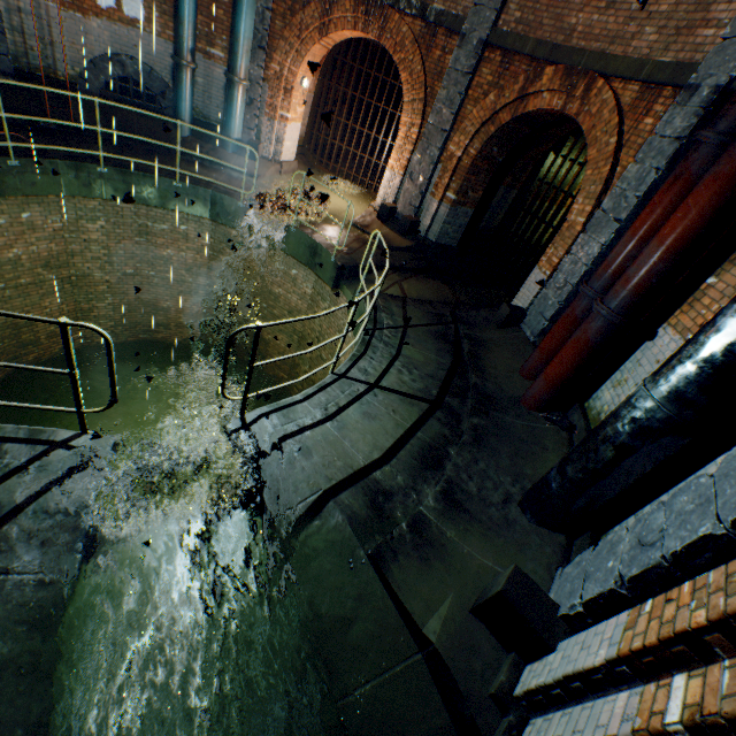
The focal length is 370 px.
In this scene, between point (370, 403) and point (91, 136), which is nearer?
point (370, 403)

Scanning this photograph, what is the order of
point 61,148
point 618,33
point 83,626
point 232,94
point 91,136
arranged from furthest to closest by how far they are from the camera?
point 232,94 → point 91,136 → point 61,148 → point 618,33 → point 83,626

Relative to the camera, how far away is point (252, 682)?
2.63m

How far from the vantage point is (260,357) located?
11.8 m

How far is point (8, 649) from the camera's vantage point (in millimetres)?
2264

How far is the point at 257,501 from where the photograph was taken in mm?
1211

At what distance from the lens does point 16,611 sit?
2400 mm

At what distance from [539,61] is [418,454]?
854cm

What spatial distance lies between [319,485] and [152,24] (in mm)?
12086

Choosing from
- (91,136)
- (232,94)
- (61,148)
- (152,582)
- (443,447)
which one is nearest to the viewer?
(152,582)

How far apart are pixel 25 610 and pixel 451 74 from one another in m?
11.5

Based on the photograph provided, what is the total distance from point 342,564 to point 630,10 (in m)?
9.64

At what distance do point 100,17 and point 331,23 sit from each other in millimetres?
5457

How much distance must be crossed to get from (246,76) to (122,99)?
3.31 metres

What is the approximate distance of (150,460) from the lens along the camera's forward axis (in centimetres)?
1438

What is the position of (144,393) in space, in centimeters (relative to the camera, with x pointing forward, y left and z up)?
(1270, 772, -89)

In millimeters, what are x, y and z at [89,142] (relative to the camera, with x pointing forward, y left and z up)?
(8508, 6447, 5224)

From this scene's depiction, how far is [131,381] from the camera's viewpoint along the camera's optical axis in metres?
12.1

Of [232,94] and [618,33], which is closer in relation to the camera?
[618,33]

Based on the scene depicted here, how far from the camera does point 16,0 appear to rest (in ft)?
25.8

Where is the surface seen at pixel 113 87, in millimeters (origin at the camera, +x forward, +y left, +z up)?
(9547, 6608, 7265)

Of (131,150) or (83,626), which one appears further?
(131,150)

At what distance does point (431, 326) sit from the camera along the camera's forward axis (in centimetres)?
732
